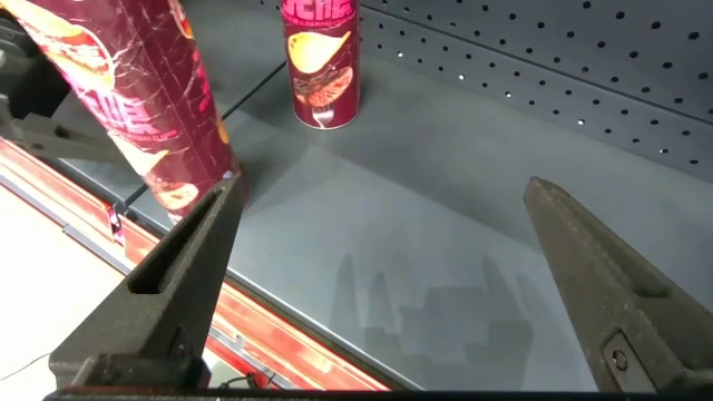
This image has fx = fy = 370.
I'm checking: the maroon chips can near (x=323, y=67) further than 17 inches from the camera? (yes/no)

no

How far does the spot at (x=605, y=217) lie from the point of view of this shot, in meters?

0.305 meters

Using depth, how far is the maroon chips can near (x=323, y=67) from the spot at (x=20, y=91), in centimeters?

20.3 centimeters

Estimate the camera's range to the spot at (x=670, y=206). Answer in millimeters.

314 millimeters

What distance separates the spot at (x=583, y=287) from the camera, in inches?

3.7 inches

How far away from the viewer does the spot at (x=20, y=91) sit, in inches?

9.4 inches

